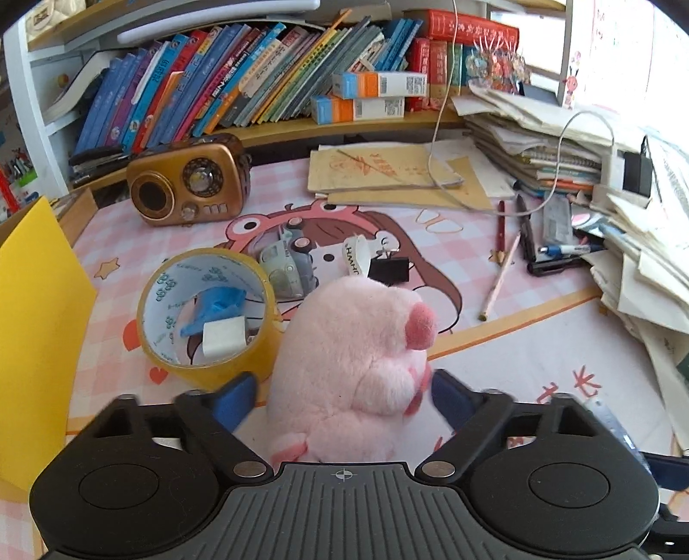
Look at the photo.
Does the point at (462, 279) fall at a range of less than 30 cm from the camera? Yes.
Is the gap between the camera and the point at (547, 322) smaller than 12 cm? No.
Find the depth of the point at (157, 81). It's 36 cm away.
